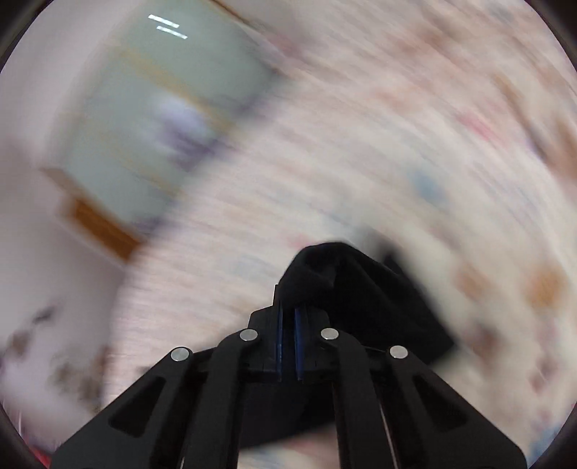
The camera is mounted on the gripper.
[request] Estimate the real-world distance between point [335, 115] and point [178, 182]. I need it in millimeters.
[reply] 1982
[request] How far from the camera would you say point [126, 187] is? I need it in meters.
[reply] 1.829
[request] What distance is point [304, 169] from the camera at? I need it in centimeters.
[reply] 39.4
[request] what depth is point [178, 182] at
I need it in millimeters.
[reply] 1975
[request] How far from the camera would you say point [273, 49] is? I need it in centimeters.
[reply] 130.2
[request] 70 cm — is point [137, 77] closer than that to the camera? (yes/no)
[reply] No
